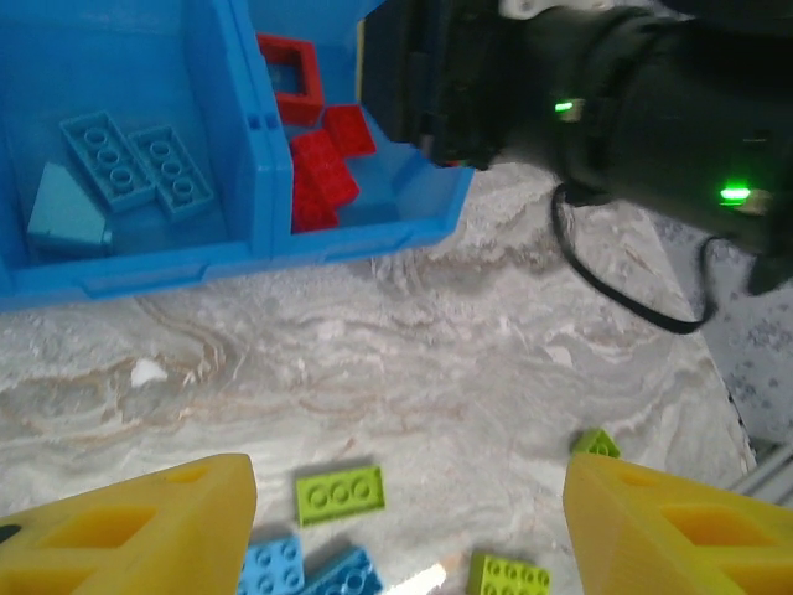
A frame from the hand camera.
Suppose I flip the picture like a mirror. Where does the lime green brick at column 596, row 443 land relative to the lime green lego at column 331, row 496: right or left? left
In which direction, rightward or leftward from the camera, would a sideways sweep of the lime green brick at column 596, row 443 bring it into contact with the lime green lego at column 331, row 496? leftward
